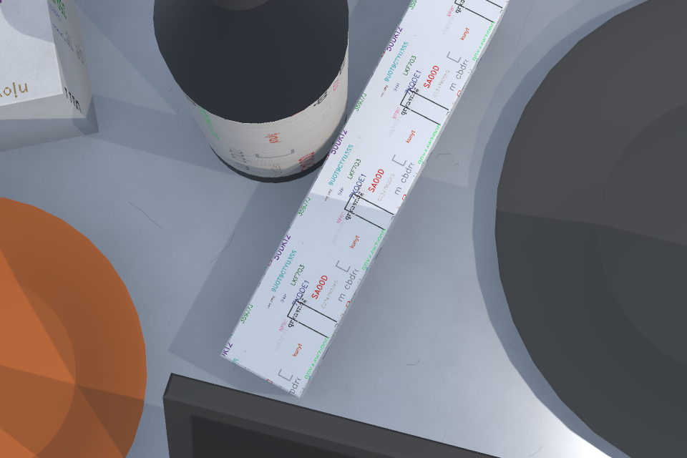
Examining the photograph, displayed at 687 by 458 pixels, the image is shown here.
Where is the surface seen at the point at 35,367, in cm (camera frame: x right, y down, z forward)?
(-14.1, 6.3, 52.9)

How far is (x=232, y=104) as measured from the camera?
0.40 metres

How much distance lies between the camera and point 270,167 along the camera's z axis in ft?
1.66

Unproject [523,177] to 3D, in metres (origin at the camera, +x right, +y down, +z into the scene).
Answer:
(0.083, -0.024, 0.531)

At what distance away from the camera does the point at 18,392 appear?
20.78 inches

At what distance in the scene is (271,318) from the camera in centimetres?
48.8

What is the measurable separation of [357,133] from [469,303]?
100 mm

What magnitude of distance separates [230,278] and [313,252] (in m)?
0.06

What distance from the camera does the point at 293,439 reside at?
341mm

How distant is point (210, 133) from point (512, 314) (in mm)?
158

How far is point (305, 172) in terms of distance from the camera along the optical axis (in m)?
0.54

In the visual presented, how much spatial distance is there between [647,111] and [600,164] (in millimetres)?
35

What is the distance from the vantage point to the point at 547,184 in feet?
1.75

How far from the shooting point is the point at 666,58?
0.54 m

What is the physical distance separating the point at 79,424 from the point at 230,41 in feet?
0.73

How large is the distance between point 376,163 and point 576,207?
0.338ft

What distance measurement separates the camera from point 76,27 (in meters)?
0.54

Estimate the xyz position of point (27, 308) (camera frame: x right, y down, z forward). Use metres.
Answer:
(-0.146, 0.037, 0.533)
